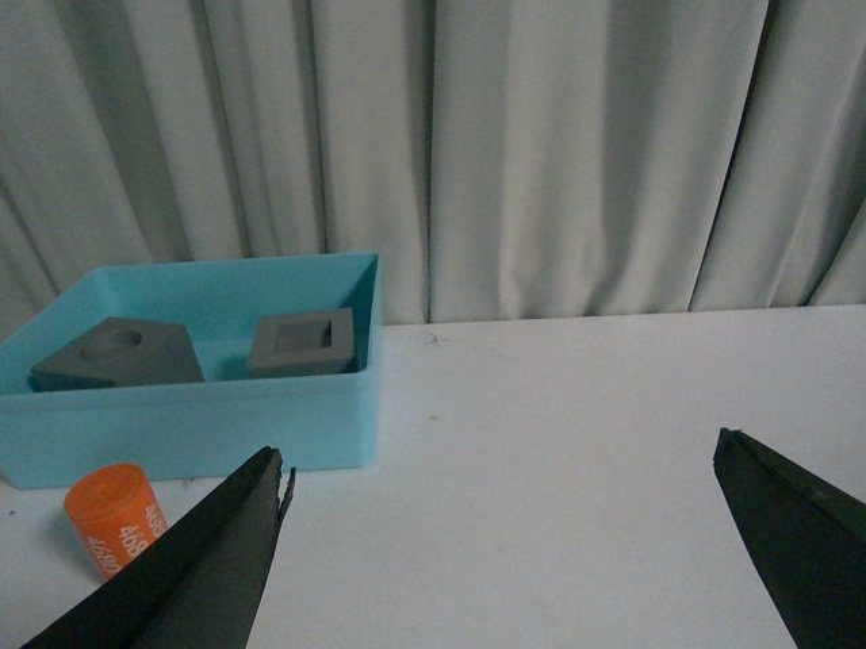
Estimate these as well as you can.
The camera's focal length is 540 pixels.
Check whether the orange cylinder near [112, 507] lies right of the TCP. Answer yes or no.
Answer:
no
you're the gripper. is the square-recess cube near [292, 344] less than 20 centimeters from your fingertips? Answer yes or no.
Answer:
no
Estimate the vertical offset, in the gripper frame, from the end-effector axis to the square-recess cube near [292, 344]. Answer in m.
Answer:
0.182 meters down
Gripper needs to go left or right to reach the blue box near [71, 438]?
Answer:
left
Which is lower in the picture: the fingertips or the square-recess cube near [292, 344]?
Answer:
the fingertips
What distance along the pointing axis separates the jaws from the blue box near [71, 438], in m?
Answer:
approximately 0.244 meters
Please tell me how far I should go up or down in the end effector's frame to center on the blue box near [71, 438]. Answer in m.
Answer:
0.214 meters down
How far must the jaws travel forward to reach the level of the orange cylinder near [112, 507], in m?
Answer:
approximately 0.150 meters
